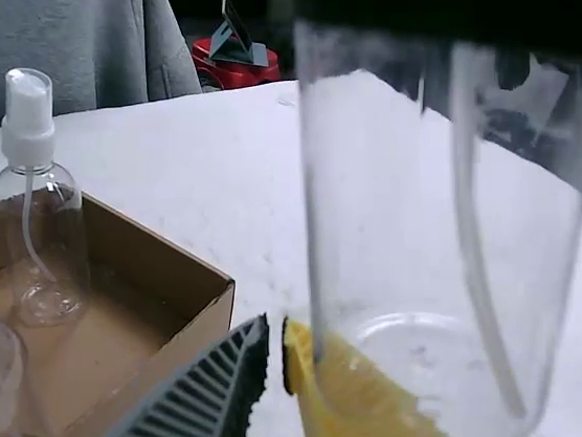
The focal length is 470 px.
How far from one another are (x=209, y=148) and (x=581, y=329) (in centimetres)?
37.9

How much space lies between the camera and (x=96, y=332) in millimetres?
292

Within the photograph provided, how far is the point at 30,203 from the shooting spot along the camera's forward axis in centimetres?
24.2

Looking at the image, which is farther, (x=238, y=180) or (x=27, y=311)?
(x=238, y=180)

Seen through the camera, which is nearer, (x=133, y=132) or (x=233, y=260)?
(x=233, y=260)

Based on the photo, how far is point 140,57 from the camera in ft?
1.723

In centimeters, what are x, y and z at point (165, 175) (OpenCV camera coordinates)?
(-11.6, -4.0, 44.3)

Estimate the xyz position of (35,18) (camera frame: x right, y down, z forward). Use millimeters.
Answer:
(-219, -171, 418)

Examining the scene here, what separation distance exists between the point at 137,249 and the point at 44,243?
0.057 m

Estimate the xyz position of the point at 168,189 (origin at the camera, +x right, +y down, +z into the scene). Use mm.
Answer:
(-110, -26, 427)

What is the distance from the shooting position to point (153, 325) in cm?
30.1

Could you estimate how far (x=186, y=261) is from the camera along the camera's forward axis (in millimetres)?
283

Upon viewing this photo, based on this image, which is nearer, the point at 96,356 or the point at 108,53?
the point at 96,356

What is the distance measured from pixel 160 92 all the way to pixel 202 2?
3.879 feet

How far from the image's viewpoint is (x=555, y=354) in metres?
0.341

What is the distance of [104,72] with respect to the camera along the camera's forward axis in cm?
50.1

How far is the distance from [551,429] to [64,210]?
1.031 ft

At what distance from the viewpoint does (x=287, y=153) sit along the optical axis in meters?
0.521

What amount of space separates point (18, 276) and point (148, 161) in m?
0.204

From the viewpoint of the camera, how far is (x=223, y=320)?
0.895 feet

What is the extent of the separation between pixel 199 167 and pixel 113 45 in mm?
157

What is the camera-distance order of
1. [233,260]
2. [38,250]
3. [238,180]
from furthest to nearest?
[238,180], [233,260], [38,250]

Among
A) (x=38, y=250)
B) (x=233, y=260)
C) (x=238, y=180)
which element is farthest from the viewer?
(x=238, y=180)
